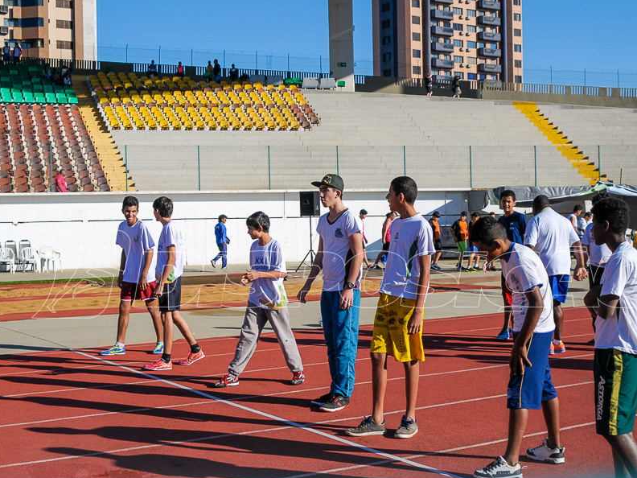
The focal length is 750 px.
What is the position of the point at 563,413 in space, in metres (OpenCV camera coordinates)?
(2.20, 1.56, 6.70)

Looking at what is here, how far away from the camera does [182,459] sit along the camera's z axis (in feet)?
18.4

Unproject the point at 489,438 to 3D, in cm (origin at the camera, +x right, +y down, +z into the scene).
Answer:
(137, 160, 599)

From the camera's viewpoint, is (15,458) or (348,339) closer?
(15,458)

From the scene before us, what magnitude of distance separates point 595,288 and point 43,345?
853 cm

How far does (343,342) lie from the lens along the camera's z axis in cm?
693

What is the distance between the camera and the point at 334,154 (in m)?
32.5

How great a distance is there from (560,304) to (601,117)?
34539mm

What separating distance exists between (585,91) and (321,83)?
18.8 m

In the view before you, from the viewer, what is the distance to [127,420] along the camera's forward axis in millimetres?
6812

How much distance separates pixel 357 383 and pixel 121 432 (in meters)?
2.76

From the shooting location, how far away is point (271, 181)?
101 feet

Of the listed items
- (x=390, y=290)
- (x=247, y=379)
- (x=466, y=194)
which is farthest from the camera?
(x=466, y=194)

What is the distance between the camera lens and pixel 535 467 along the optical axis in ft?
17.2

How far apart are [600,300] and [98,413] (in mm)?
4716

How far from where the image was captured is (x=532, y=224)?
885 centimetres

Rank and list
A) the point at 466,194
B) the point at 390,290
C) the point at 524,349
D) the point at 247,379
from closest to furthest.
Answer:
the point at 524,349 < the point at 390,290 < the point at 247,379 < the point at 466,194

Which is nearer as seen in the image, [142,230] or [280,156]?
[142,230]

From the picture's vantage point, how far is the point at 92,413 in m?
7.11

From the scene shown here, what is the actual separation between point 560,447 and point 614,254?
5.28 feet

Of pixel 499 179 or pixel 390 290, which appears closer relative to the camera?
pixel 390 290

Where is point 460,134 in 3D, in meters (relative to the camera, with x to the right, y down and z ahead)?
(7.05, -5.17, 37.31)

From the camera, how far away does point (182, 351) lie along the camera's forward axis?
10.5m
